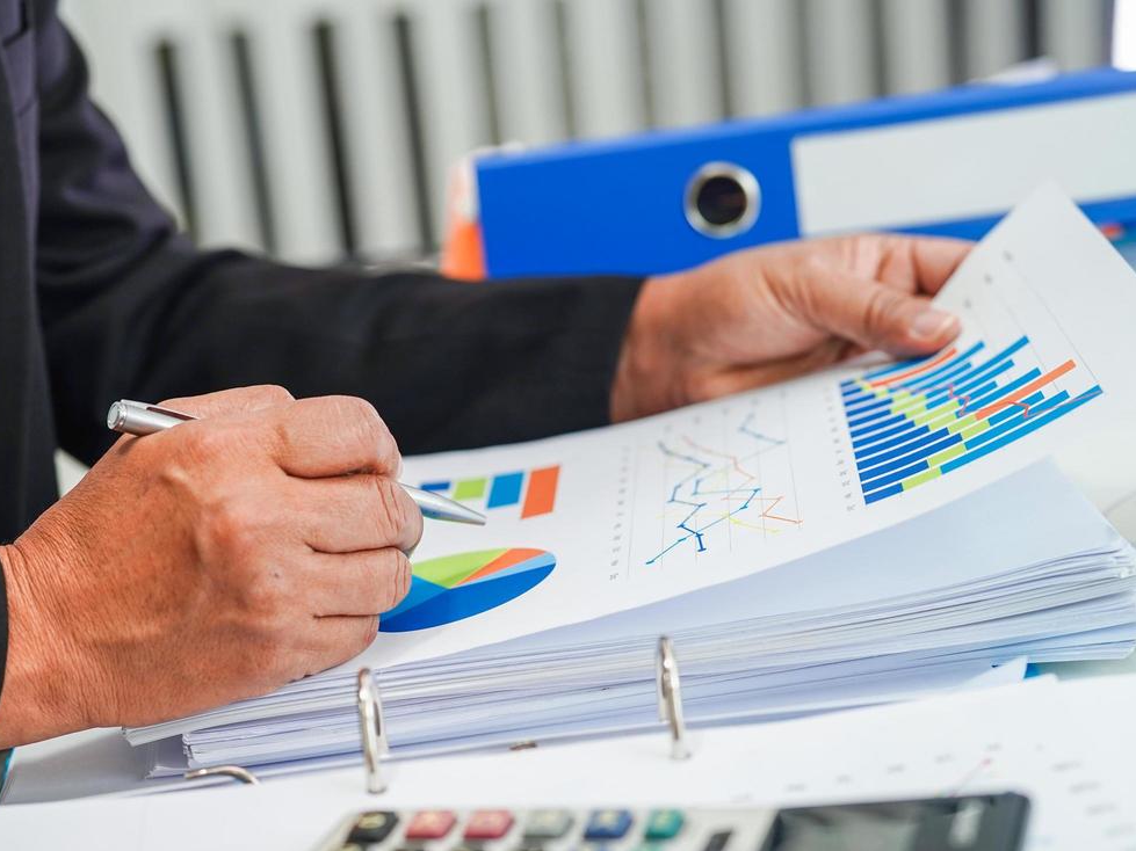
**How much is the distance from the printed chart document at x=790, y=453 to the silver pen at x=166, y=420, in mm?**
approximately 189 mm

